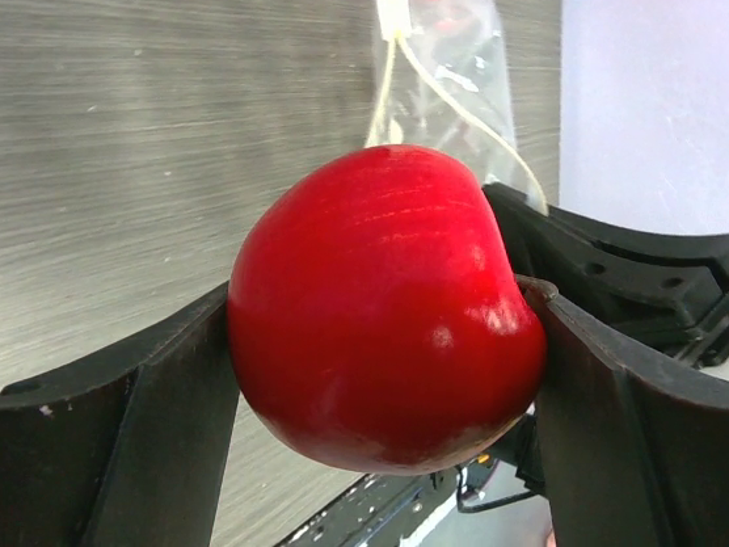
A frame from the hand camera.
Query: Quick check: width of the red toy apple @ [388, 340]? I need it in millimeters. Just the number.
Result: 64
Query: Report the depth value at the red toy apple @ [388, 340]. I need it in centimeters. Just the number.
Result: 9.6
